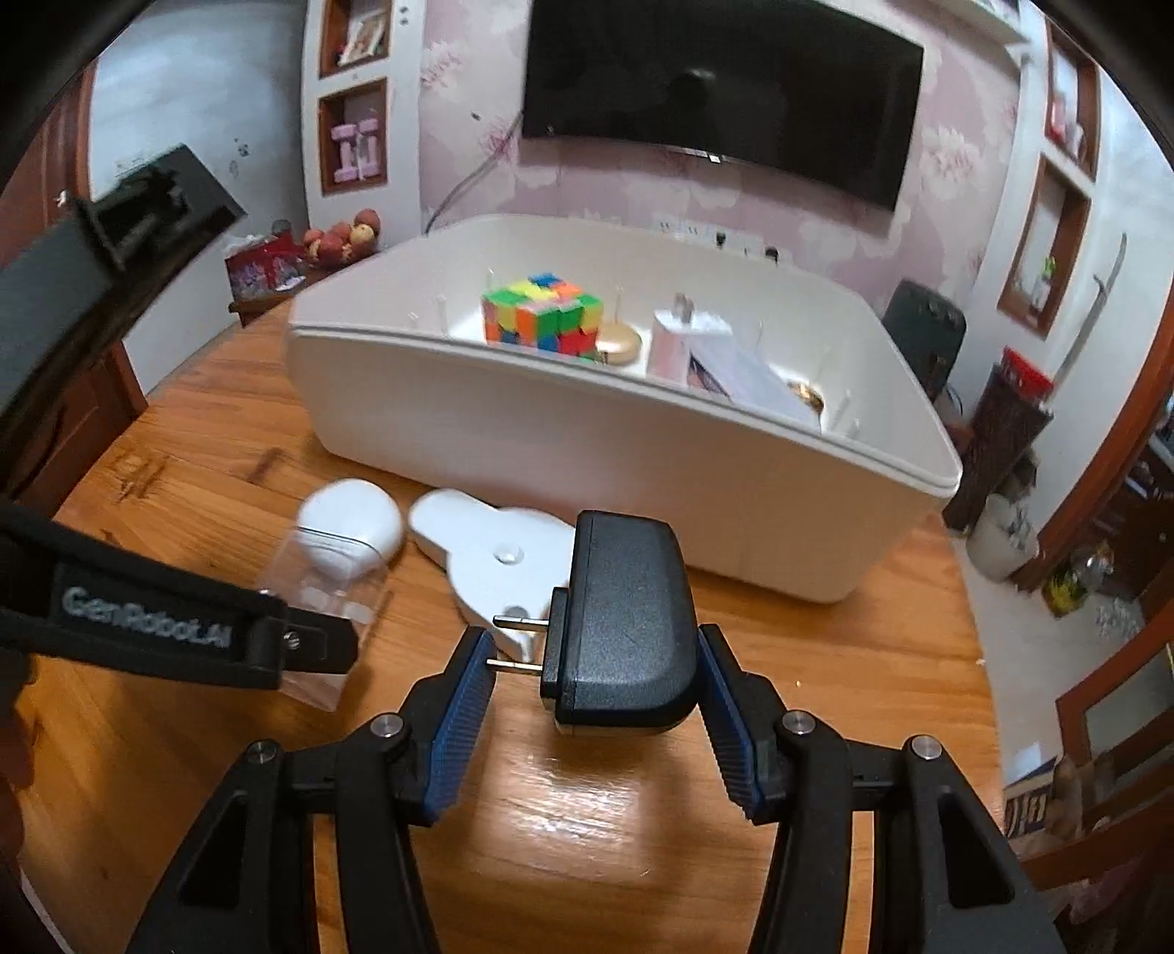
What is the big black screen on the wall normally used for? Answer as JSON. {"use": "watching TV"}
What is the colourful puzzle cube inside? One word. Bin
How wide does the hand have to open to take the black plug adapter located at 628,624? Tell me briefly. roughly 0.034 m
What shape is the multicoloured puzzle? It is a cube.
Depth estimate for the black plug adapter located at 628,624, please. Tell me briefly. The camera is 0.110 m from the black plug adapter located at 628,624.
